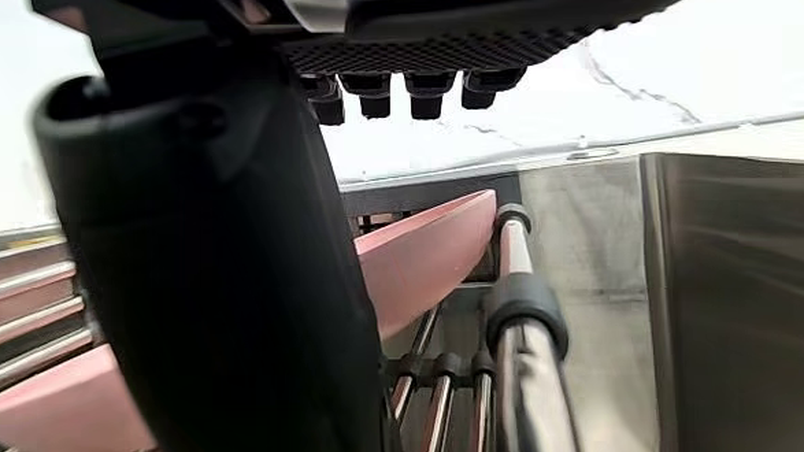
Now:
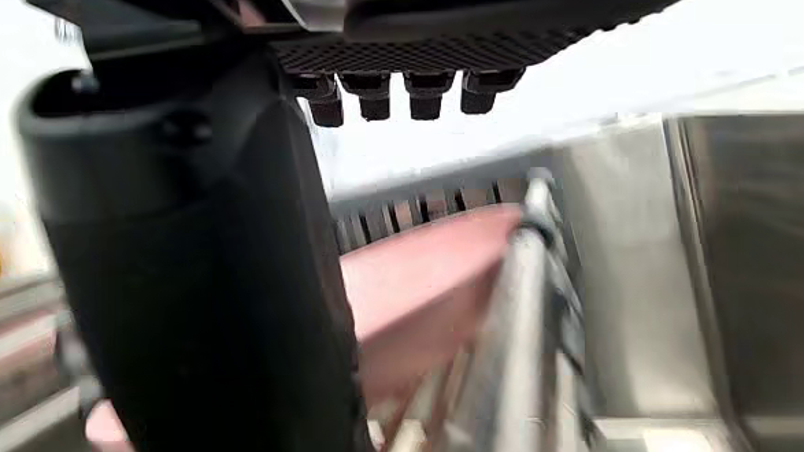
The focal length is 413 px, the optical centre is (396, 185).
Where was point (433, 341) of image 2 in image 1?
hidden
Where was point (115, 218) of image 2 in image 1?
on the gripper
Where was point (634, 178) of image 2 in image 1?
[604, 212]
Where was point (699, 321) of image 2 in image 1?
[657, 378]
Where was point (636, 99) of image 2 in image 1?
[600, 129]
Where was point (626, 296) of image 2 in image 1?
[581, 343]
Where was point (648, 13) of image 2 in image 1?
on the gripper
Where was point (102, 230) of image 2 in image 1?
on the gripper
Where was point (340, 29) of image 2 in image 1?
on the gripper
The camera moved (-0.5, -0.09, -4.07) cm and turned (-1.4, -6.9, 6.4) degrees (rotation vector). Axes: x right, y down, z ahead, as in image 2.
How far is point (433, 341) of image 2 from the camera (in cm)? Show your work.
Match in image 1: hidden, so can't triangulate
Depth by eye ≈ 12.7 cm
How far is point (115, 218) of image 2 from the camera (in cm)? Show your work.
Match in image 1: it moves with the camera, so can't triangulate
Depth by eye ≈ 4.5 cm
